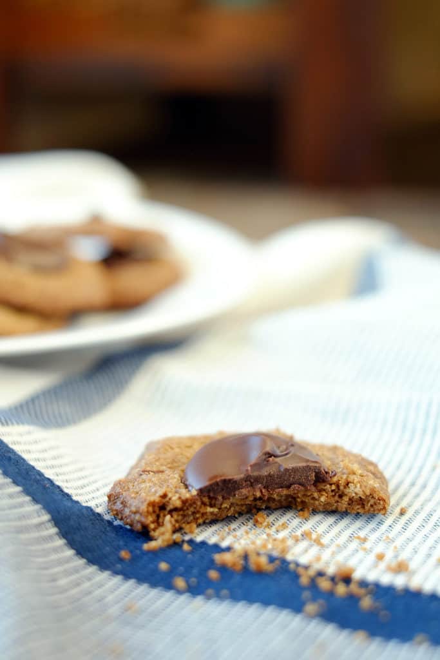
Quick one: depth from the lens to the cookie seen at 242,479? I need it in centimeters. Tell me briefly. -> Looks like 26.3 cm.
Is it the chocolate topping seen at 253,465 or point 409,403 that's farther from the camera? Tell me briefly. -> Point 409,403 sits farther back.
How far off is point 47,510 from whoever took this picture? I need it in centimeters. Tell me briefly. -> It's roughly 26.0 cm from the lens.
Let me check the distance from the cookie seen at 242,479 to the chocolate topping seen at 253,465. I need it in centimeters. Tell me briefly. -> Somewhere around 0.5 cm.
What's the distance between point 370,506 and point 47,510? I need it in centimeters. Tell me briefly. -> 7.1 cm
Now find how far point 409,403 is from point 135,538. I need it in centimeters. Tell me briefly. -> 9.6 cm
